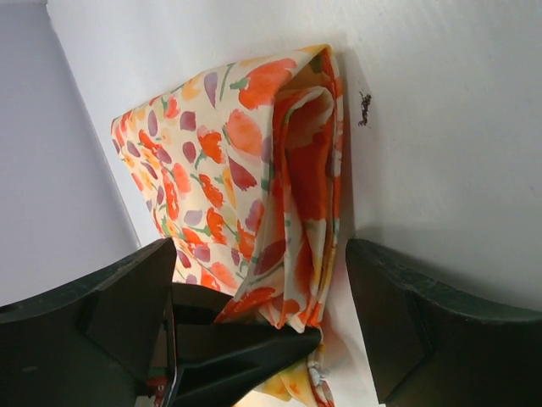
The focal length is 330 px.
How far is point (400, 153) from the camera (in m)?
0.116
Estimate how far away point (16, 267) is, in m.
0.591
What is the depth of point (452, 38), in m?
0.091
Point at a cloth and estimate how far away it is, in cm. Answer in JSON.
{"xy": [209, 186], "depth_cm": 19.8}
